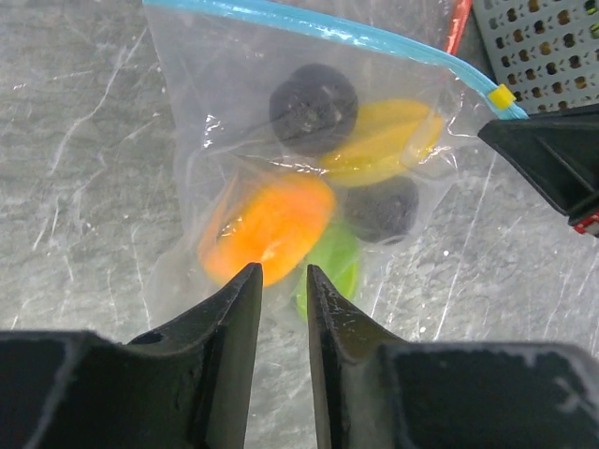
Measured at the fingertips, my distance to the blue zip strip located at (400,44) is 179 mm.
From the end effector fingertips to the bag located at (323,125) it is 212 mm.
